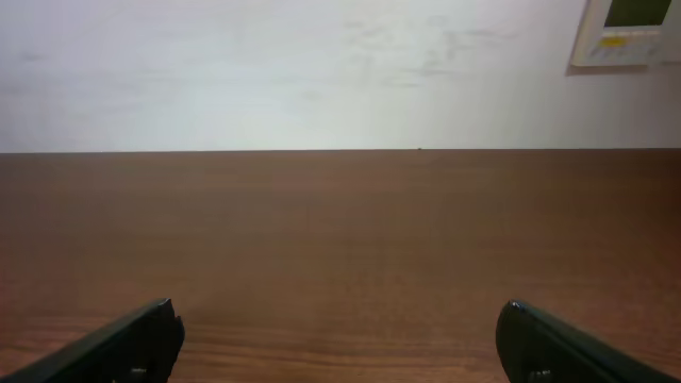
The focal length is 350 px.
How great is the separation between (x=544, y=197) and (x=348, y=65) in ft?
1.153

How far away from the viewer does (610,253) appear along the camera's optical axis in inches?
14.51

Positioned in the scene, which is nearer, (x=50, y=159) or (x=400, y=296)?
(x=400, y=296)

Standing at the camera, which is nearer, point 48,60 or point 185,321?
point 185,321

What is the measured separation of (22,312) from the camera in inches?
12.53

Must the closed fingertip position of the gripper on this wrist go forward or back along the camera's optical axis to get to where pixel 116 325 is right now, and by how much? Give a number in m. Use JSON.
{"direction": "back", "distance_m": 0.022}

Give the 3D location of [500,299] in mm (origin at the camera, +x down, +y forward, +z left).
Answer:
(101, 316, -150)

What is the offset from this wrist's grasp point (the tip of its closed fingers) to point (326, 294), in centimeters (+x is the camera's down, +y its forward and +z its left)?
(6.4, 23.3, 1.1)

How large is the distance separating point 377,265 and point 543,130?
43.8cm

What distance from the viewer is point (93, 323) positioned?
0.304m

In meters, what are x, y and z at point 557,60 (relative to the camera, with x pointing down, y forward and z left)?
(-0.206, 0.543, -0.348)

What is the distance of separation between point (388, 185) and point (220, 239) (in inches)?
9.67

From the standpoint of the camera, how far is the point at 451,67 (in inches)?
21.84

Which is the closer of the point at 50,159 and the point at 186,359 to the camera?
the point at 186,359

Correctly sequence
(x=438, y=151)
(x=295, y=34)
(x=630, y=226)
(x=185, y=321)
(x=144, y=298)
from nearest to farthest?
1. (x=185, y=321)
2. (x=144, y=298)
3. (x=630, y=226)
4. (x=295, y=34)
5. (x=438, y=151)

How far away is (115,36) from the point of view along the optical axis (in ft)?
1.803

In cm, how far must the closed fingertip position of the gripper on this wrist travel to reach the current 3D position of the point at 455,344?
22.5

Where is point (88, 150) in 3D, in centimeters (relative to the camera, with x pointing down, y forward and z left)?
(-7.5, 65.1, 47.3)

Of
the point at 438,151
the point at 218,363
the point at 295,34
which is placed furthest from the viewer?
the point at 438,151

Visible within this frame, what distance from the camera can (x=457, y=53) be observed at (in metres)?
0.544

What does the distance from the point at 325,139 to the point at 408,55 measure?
0.197 meters

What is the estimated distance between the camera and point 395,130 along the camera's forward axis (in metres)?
0.610

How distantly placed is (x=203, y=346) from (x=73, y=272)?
0.193m

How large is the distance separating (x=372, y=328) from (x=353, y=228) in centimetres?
14.6

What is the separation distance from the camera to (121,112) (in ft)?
2.005

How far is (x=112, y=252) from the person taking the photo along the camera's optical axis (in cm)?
39.0

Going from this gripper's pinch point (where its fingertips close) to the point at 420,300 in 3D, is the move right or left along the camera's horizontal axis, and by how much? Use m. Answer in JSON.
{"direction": "right", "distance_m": 0.077}
